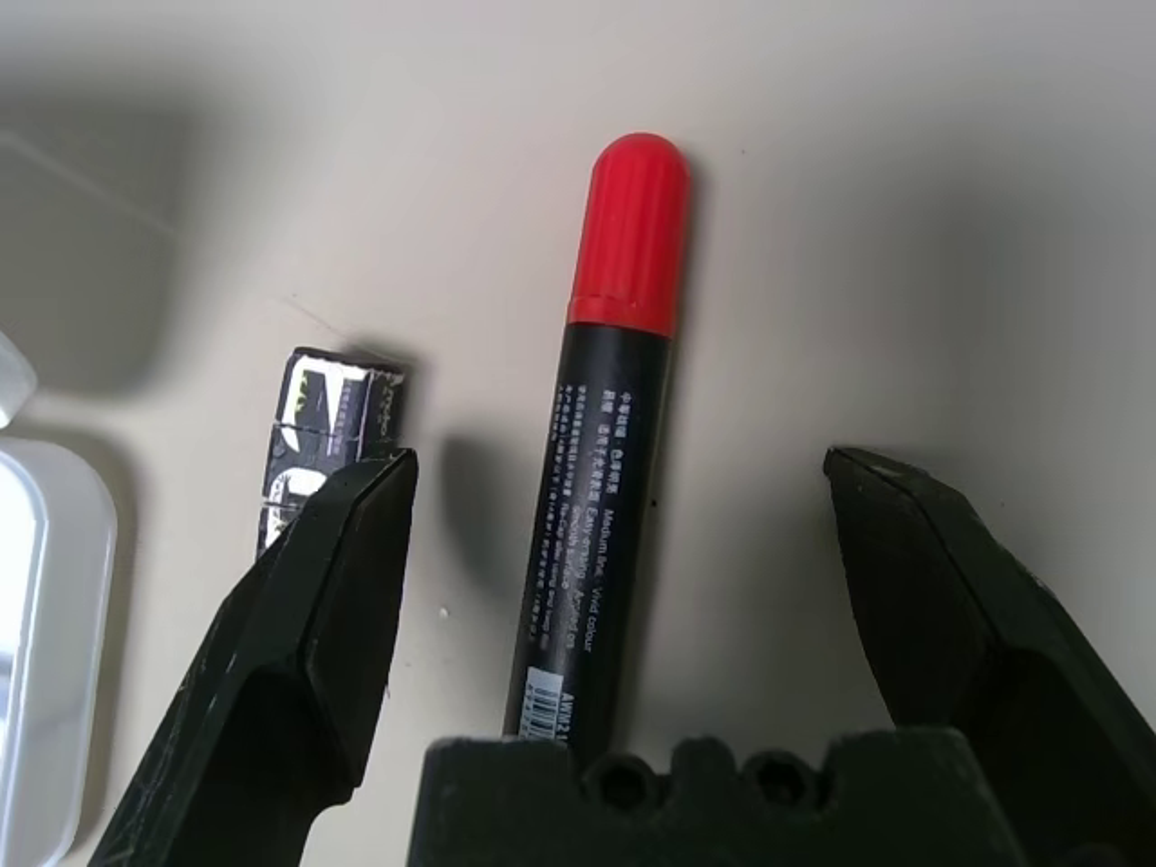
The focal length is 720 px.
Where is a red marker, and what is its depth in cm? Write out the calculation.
Pixel: (604, 434)
Endpoints: (547, 437), (656, 454)
Span in pixels = sqrt((656 - 547)^2 + (454 - 437)^2) = 110 px
Physical span ≈ 1.8 cm
Depth = focal length * physical span / span in pixels = 720 * 1.8 / 110 = 11.8 cm
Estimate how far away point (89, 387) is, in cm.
13.8
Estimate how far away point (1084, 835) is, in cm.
6.6
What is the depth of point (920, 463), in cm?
12.0
